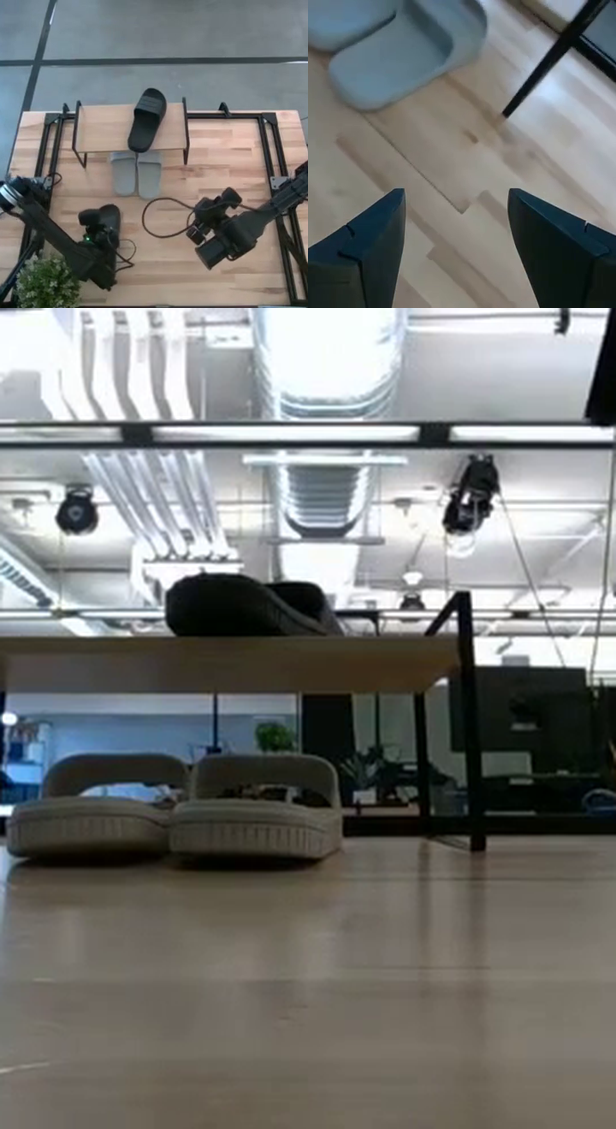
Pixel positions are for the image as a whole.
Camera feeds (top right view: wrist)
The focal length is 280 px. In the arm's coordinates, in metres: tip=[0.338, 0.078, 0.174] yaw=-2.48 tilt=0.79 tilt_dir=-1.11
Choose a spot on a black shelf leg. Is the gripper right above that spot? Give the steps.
Black shelf leg: pixel (551, 59)
Going straight down, the gripper lands at: (411, 247)
Error right in the image ≈ 0.122 m
Error up in the image ≈ 0.173 m
Image right, in the arm's axes = (cos(yaw), sin(yaw)) = (cos(-2.48), sin(-2.48)) = (-0.789, -0.614)
Image up, in the arm's axes = (-sin(yaw), cos(yaw)) = (0.614, -0.789)
Move = error right * image right + error up * image up = 0.122 * (-0.789, -0.614) + 0.173 * (0.614, -0.789) = (0.010, -0.211) m
Goal = tip + move = (0.338, 0.078) + (0.010, -0.211) = (0.348, -0.133) m
Distance to move = sqrt(0.010^2 + (-0.211)^2) = 0.211 m
Lined up (within 0.02 m)? 0.211 >= 0.02, so no
